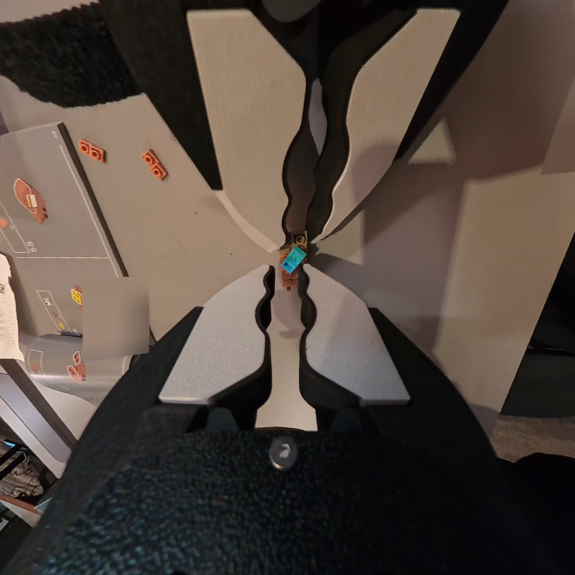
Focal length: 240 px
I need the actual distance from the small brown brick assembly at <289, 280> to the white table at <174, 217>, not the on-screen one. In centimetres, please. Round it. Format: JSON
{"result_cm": 10}
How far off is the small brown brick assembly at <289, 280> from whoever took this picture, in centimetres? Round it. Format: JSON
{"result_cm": 15}
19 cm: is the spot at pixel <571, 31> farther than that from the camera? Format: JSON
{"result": false}
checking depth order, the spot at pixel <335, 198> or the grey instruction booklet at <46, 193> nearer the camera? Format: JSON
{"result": "spot at pixel <335, 198>"}
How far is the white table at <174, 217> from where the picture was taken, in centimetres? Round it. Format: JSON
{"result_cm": 17}
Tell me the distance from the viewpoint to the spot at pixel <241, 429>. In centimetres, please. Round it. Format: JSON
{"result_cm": 19}
